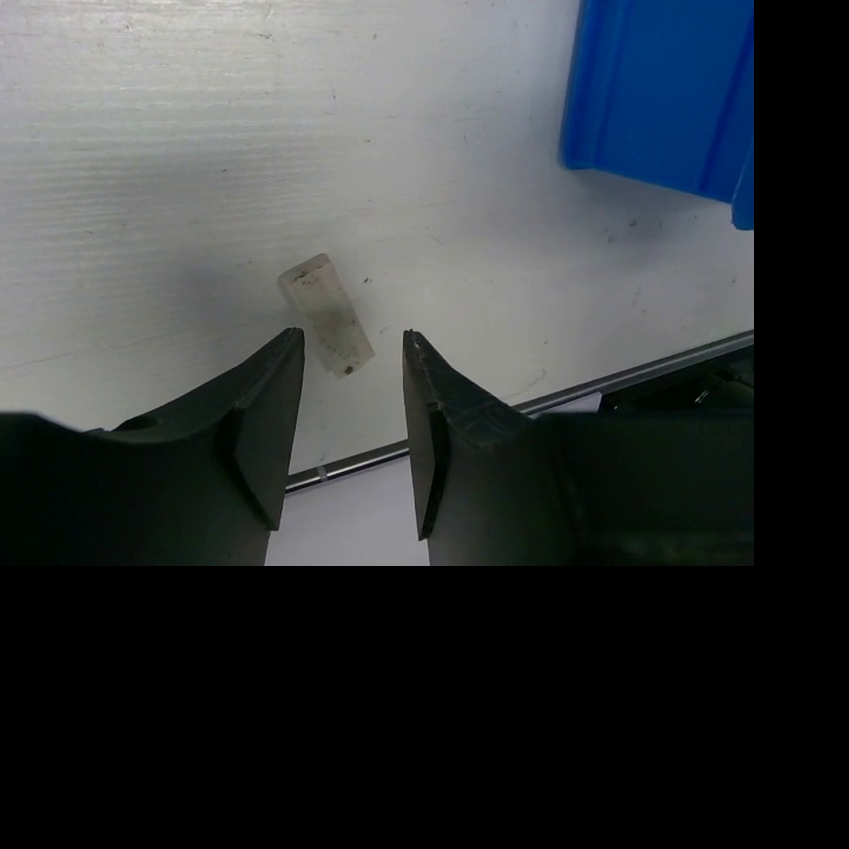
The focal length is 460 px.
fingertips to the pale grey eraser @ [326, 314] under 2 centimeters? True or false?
False.

